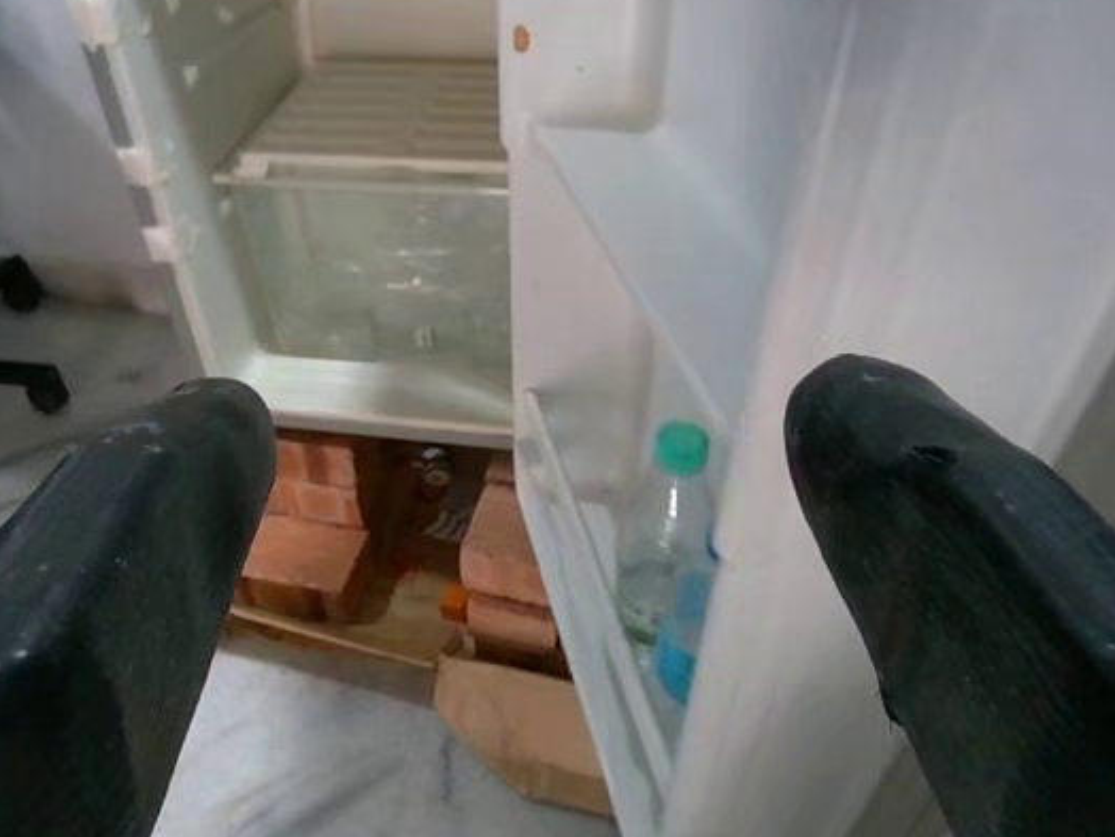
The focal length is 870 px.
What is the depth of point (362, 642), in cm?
95.4
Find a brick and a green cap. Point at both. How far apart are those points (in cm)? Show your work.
Brick: at (305, 567), depth ~ 97.1 cm
Green cap: at (677, 463), depth ~ 46.8 cm
Gap across the image ~ 34.2 cm
Depth gap = 97.1 - 46.8 = 50.3 cm
Distance = sqrt(gap across the image**2 + depth gap**2) = sqrt(34.2**2 + 50.3**2) = 60.8 cm
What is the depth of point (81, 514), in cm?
6.6
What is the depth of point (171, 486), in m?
0.073
